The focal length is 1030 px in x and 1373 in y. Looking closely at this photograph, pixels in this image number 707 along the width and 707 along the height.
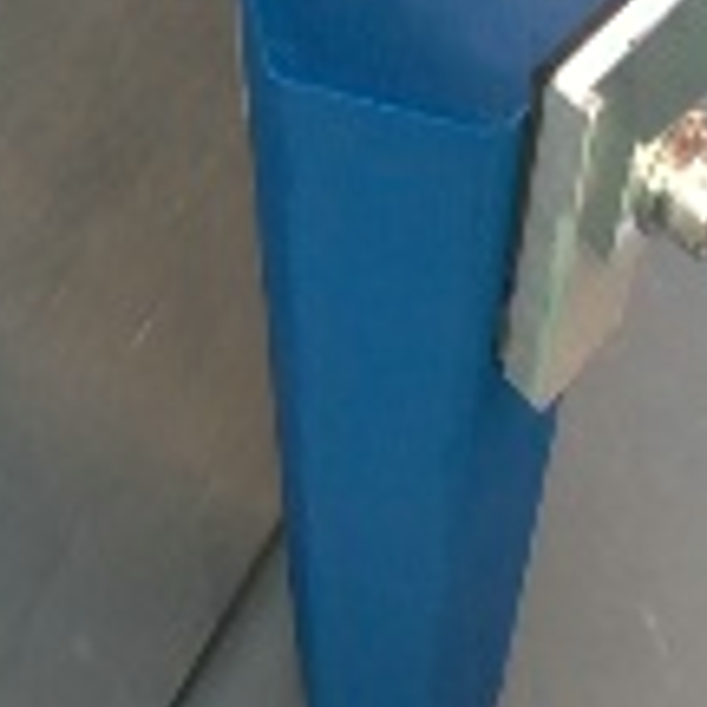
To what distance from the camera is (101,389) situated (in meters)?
0.232

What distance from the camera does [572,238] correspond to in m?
0.120

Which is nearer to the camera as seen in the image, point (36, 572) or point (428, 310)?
point (428, 310)

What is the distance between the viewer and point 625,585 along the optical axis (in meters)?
0.256

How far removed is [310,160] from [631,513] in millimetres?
163

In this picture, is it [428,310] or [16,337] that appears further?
[16,337]

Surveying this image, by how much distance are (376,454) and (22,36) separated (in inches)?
4.81

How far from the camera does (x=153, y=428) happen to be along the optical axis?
0.239m

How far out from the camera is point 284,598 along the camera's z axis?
0.257m

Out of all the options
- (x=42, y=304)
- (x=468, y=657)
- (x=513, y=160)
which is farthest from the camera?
(x=42, y=304)

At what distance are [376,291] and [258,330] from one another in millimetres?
123

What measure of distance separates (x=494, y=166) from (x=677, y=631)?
158mm

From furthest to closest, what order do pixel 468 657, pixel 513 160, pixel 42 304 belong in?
pixel 42 304 > pixel 468 657 > pixel 513 160

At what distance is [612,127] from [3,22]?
160 mm

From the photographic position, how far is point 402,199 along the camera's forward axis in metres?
0.128

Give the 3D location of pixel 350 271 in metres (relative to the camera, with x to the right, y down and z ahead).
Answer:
(0.000, -0.008, 0.141)

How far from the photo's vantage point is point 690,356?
29.1 cm

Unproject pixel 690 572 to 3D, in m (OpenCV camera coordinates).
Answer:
(0.085, 0.042, 0.257)

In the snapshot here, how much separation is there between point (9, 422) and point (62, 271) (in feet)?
0.093

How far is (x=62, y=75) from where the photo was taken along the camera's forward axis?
0.770 feet

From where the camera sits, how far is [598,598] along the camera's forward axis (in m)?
0.254

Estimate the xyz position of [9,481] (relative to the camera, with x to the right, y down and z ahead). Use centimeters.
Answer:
(-7.3, 2.0, 21.7)

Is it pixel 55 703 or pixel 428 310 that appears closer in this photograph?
pixel 428 310
